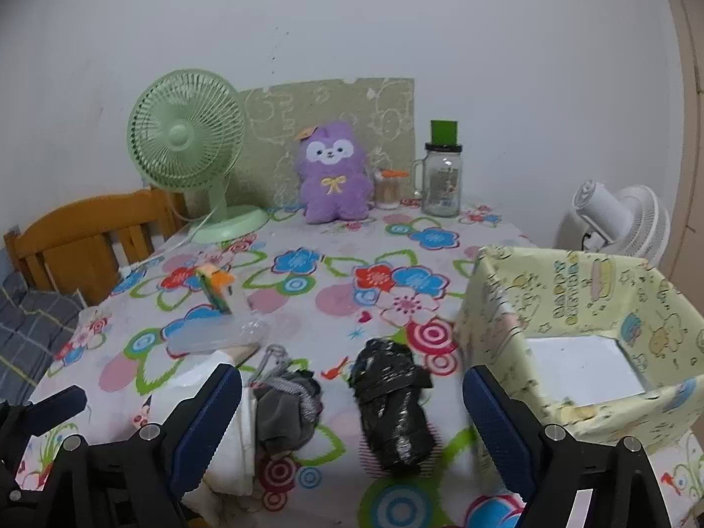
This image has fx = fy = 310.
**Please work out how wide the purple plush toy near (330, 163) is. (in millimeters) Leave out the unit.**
126

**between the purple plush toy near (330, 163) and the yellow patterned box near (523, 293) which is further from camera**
purple plush toy

